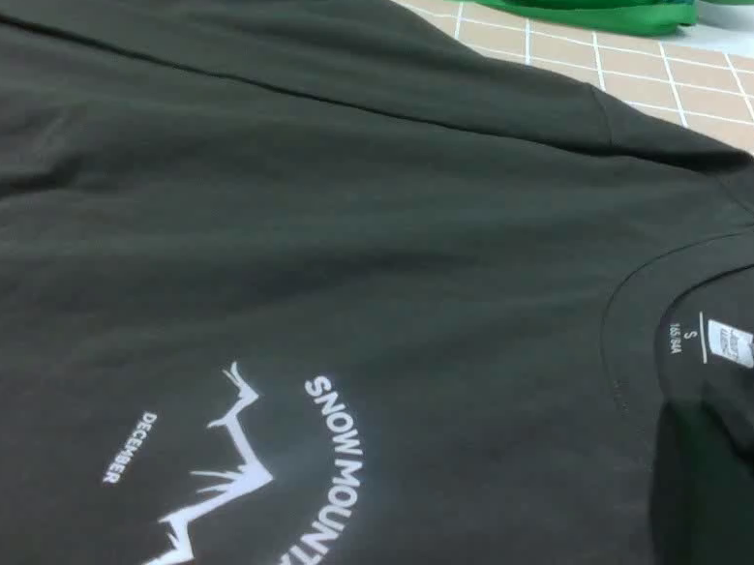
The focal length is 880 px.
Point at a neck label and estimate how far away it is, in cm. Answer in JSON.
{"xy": [731, 341], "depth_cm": 37.2}
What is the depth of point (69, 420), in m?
0.286
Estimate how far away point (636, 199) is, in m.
0.451
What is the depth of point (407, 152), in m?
0.449
